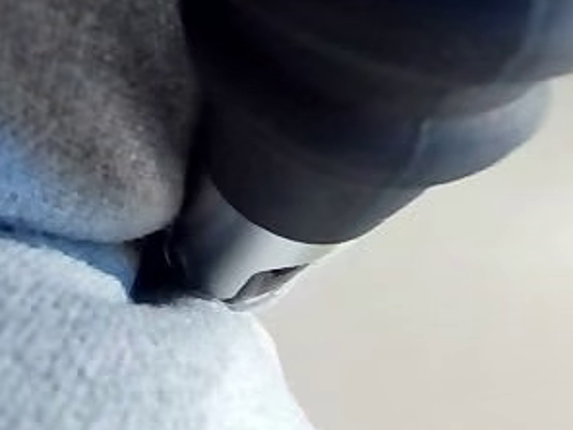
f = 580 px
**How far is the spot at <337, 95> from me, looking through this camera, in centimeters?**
6.6cm

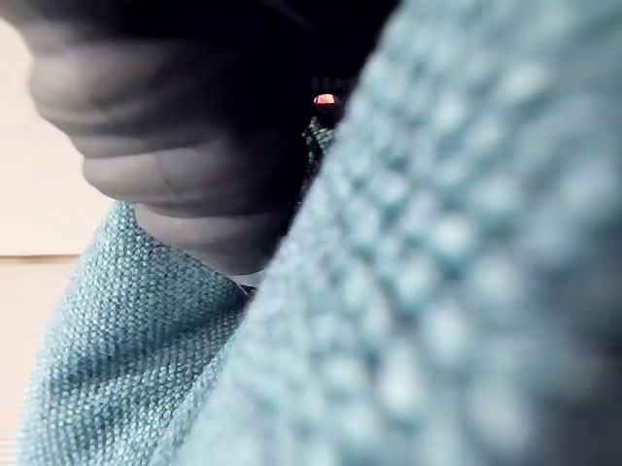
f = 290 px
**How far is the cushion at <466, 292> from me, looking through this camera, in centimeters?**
2.9cm

